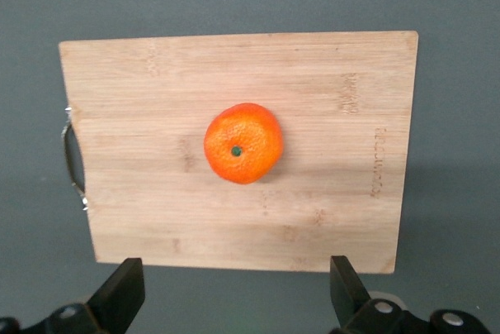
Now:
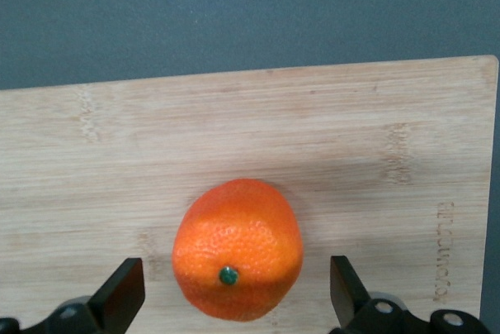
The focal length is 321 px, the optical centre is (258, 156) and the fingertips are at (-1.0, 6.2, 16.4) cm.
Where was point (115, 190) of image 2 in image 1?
[166, 109]
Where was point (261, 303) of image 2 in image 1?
[254, 170]
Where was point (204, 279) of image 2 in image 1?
[222, 151]
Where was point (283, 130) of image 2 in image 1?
[276, 73]
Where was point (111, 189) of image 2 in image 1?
[164, 108]
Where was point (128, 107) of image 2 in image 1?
[178, 54]
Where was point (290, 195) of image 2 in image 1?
[279, 117]
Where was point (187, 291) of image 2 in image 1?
[211, 161]
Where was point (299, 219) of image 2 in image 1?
[284, 134]
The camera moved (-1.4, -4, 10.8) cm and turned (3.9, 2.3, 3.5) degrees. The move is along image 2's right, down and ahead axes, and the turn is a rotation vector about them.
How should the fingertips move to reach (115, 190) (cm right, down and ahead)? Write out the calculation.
In image 1: (166, 109)
Lens distortion: small
Corrected for the turn = (166, 109) rotated by (-3.9, -2.3, -3.5) degrees = (151, 137)
Shift in y = 137 - 190 = -53 px
Pixels from centre = 137 - 156 = -19 px
Depth = (focal length * move down - pixels from centre * move ahead) / shift = (321 * (-4) - (-19) * 10.8) / (-53) = (-1284 - (-205.2)) / (-53) = -1078.8 / (-53) = 20.4 cm
Right of the camera = (x - centre x) * depth / focal length = (115 - 258) * 20.4 / 321 = -9.1 cm
Down from the camera = (y - centre y) * depth / focal length = (190 - 156) * 20.4 / 321 = 2.2 cm
Offset = (right, down, depth) - fingertips = (-9.1, 2.2, 20.4) - (-1.0, 6.2, 16.4) = (-8.1, -4.0, 4.0) cm
Is that point where the fingertips would close? no
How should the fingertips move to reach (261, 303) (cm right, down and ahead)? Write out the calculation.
In image 1: (254, 170)
Lens distortion: small
Corrected for the turn = (254, 170) rotated by (-3.9, -2.3, -3.5) degrees = (243, 193)
Shift in y = 193 - 303 = -110 px
Pixels from centre = 193 - 156 = 37 px
Depth = (focal length * move down - pixels from centre * move ahead) / shift = (321 * (-4) - 37 * 10.8) / (-110) = (-1284 - 399.6) / (-110) = -1683.6 / (-110) = 15.3 cm
Right of the camera = (x - centre x) * depth / focal length = (261 - 258) * 15.3 / 321 = 0.1 cm
Down from the camera = (y - centre y) * depth / focal length = (303 - 156) * 15.3 / 321 = 7.0 cm
Offset = (right, down, depth) - fingertips = (0.1, 7.0, 15.3) - (-1.0, 6.2, 16.4) = (1.1, 0.8, -1.1) cm
Is that point where the fingertips would close? yes
